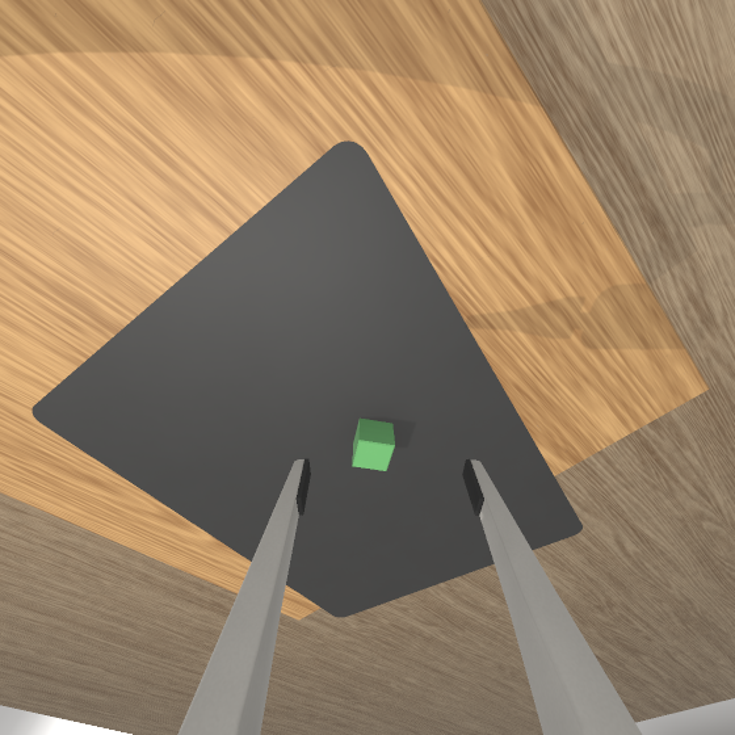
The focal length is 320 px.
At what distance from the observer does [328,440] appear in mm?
341

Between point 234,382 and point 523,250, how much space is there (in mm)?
273

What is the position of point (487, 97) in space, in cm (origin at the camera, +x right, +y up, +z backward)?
(7.6, 17.0, -20.3)

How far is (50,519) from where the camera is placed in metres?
1.467

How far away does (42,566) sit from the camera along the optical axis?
164.9cm

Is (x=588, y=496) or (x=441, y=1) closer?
(x=441, y=1)

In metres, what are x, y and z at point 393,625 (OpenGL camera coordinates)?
(0.157, -1.581, -1.979)

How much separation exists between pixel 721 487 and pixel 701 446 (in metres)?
0.311

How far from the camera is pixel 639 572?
67.41 inches

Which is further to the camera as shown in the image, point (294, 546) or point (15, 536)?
point (15, 536)

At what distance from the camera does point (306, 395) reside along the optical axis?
12.31 inches

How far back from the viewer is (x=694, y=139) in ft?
2.575

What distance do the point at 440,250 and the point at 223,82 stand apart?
175 mm

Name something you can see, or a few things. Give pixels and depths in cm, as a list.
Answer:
- block (373, 445): 29.9 cm

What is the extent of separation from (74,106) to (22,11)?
0.144 feet

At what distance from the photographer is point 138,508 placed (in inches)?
15.45

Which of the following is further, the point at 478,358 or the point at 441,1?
the point at 478,358

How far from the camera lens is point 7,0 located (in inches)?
7.13
